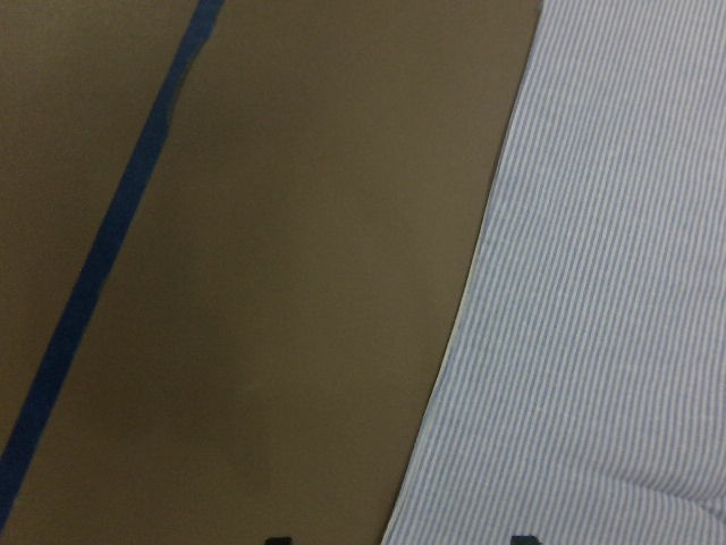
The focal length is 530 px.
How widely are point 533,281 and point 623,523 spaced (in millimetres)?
88

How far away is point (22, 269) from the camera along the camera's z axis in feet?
0.614

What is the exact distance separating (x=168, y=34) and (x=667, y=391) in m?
0.232

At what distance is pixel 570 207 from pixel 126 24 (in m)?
0.188

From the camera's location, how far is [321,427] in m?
0.182

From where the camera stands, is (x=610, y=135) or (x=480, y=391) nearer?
(x=480, y=391)

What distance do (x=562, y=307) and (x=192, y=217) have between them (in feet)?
0.459

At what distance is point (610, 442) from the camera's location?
18.3 centimetres

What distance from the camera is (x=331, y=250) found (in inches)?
7.66

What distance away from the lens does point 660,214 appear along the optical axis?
8.00 inches

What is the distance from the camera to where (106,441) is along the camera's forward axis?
17.7 cm

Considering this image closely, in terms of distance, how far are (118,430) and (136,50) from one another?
144mm

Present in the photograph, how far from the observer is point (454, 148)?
8.08 inches

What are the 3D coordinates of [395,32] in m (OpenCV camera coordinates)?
(0.013, -0.099, 0.214)

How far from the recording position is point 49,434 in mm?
176

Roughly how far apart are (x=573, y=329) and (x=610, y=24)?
0.130 metres

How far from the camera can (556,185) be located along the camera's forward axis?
0.204 m

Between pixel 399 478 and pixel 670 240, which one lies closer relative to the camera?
pixel 399 478

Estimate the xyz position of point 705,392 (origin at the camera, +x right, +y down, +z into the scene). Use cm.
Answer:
(12.3, 4.2, 18.9)

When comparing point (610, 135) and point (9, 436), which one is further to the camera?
point (610, 135)

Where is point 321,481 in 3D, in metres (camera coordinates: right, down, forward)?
(-0.014, 0.070, 0.178)
